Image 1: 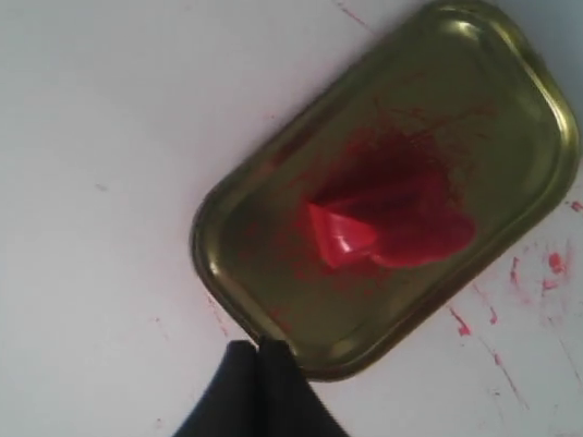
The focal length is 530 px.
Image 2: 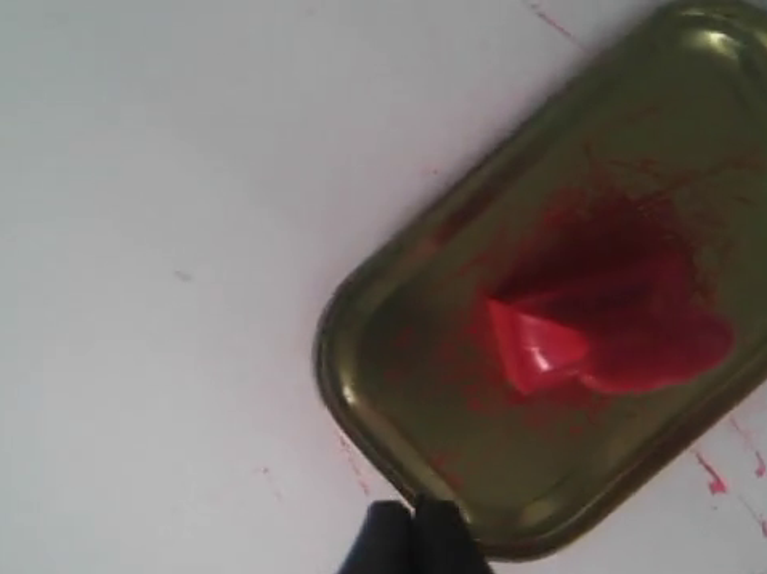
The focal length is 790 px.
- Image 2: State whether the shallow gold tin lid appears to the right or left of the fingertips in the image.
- right
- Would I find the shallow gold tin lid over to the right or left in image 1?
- right
